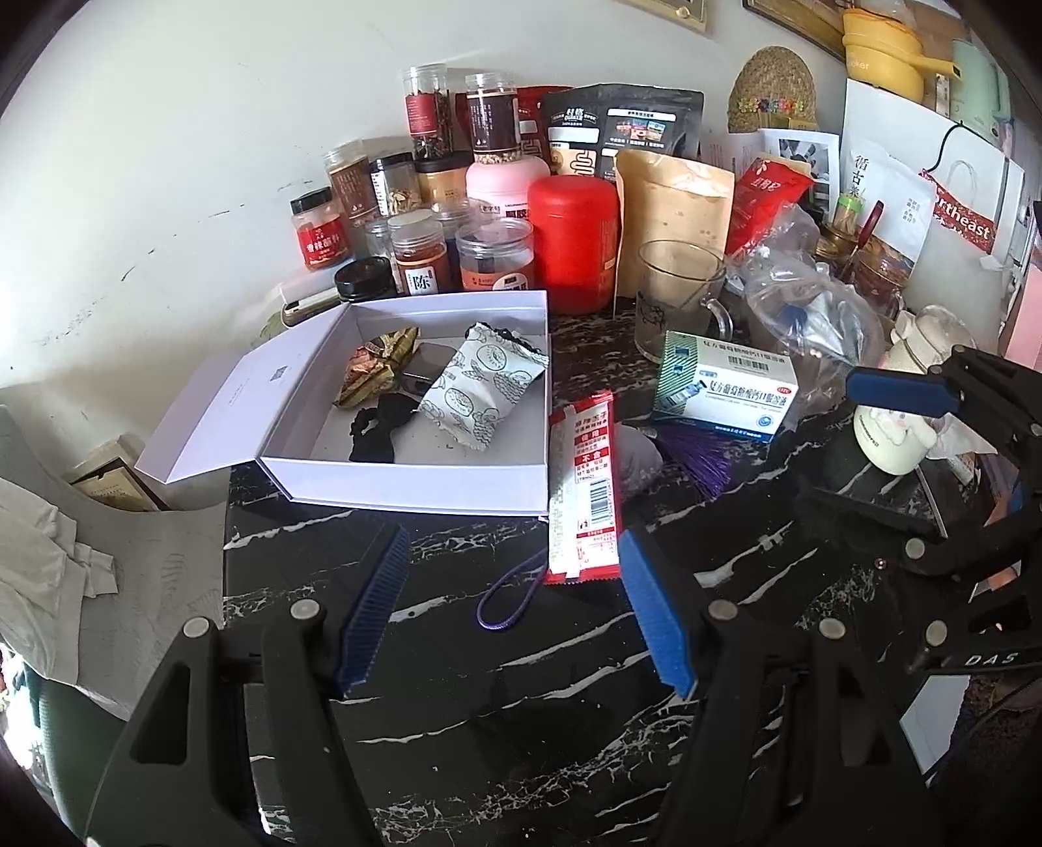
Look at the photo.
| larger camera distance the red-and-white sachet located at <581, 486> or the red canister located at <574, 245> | red canister |
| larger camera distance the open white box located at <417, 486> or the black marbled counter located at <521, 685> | open white box |
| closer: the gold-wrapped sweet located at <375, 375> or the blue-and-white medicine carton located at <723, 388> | blue-and-white medicine carton |
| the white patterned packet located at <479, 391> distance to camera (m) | 0.32 |
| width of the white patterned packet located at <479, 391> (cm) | 6 |
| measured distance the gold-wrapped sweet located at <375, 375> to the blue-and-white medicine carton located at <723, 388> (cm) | 31 |
